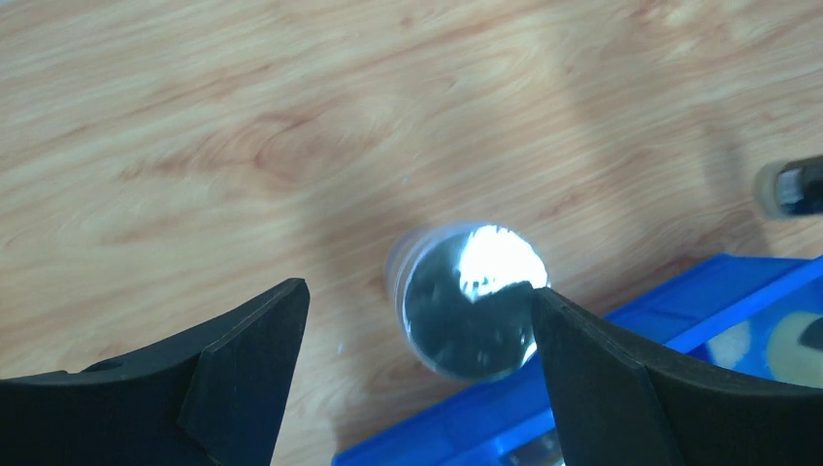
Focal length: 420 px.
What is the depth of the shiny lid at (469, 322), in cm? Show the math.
Actual size ≈ 5.6 cm
Edge pixels: (458, 377), (489, 224)
Apparent size = √((489 - 458)² + (377 - 224)²) = 156 px
Distance from the camera = focal length · actual size / apparent size = 420 · 5.6 / 156 = 15.1 cm
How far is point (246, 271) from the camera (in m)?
0.285
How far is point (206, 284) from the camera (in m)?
0.282
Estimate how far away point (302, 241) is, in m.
0.289
